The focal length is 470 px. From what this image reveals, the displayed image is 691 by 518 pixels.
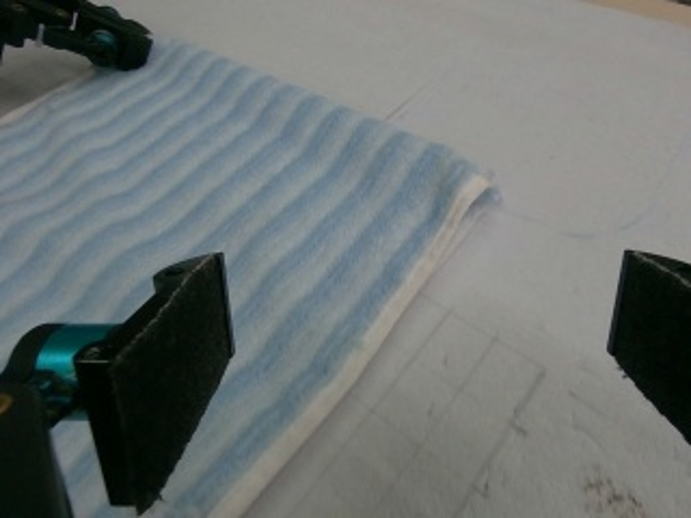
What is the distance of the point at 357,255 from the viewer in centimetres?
19.8

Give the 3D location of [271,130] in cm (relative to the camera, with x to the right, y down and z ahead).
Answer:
(-4.0, -6.9, 25.4)

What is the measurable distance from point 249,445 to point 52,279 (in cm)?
11.7

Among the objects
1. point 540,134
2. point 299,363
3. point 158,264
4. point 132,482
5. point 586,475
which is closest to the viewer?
point 132,482

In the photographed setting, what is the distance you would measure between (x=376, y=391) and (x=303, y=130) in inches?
5.80

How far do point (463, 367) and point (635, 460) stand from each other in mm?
60

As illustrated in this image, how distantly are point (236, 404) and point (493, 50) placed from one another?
25.1 centimetres

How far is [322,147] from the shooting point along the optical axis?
24.1cm

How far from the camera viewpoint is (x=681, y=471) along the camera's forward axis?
0.450ft

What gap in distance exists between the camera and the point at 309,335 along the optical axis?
0.584 feet

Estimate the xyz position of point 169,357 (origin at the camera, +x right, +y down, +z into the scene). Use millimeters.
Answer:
(-29, 16, 79)

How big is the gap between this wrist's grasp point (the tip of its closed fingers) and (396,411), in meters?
0.06

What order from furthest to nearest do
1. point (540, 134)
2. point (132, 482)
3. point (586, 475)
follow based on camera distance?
1. point (540, 134)
2. point (586, 475)
3. point (132, 482)

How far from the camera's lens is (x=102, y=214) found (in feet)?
0.74

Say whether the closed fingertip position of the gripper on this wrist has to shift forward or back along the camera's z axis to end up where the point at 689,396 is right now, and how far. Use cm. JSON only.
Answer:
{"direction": "back", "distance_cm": 3.6}

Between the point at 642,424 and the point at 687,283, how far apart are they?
0.10 metres

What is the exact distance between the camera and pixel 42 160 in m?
0.26

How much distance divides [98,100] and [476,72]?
22.9 centimetres

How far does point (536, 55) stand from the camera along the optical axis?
0.916 ft

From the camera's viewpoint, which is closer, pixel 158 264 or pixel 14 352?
pixel 14 352

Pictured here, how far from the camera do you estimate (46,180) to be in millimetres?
249

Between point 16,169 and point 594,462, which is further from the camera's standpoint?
point 16,169

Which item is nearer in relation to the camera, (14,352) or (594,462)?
(14,352)

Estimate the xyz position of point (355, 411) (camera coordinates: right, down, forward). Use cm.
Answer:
(0.4, 5.2, 16.0)

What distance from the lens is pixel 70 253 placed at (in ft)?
0.69

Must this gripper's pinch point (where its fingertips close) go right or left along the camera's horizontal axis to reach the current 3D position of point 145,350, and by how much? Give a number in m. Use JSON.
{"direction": "left", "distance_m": 0.045}

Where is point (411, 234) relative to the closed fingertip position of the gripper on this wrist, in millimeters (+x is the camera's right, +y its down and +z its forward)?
(14, -19, 91)
